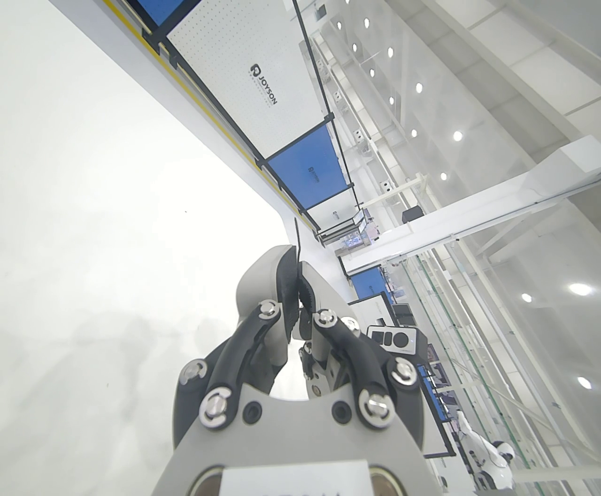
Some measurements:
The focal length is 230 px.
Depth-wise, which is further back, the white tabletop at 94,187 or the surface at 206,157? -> the surface at 206,157
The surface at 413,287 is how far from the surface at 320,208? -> around 2728 mm
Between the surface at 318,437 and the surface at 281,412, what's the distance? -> around 12 mm
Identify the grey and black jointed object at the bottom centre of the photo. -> It is a robotic gripper with two jaws.
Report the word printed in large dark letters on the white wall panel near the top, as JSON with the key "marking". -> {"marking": "JOYSON"}
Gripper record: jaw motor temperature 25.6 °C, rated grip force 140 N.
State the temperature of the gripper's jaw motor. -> The gripper's jaw motor temperature is 25.6 °C.
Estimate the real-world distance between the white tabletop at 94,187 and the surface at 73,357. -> around 166 mm
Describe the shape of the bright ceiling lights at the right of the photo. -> Round or oval
